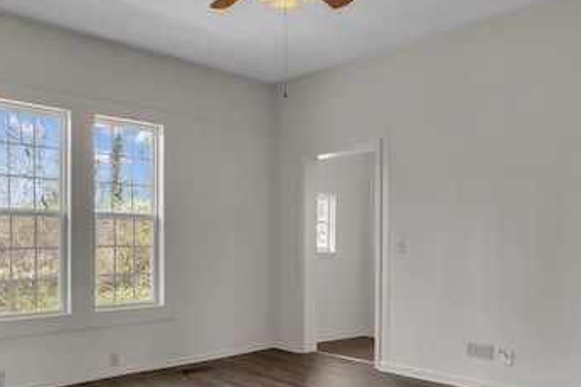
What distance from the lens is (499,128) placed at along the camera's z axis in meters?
4.78

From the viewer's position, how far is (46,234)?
4421 millimetres

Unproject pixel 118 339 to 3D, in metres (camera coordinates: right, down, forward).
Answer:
(-1.69, 1.42, 4.79)

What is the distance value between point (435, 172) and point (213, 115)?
246 centimetres

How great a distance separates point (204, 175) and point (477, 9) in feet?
9.82

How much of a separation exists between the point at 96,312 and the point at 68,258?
58 centimetres

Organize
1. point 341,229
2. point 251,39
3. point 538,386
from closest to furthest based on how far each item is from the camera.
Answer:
1. point 538,386
2. point 251,39
3. point 341,229

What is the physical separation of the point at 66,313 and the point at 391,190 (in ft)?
11.0

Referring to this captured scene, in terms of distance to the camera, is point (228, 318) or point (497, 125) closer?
point (497, 125)

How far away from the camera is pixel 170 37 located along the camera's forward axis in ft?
16.4

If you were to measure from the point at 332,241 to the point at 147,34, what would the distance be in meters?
3.73

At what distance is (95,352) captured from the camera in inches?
181

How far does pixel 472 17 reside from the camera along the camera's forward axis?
15.9 ft

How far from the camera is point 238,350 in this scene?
5.87m

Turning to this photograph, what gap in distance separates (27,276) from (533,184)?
4357 millimetres

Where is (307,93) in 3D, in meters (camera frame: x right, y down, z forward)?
(0.17, -1.14, 6.28)

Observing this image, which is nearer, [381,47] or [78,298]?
[78,298]

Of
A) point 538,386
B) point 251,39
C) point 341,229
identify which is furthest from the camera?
point 341,229

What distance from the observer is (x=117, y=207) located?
5018mm

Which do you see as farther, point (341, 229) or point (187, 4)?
point (341, 229)

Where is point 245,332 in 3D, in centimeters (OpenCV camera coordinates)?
(-55, 166, 600)

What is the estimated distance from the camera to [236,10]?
4477mm

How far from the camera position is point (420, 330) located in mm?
5033
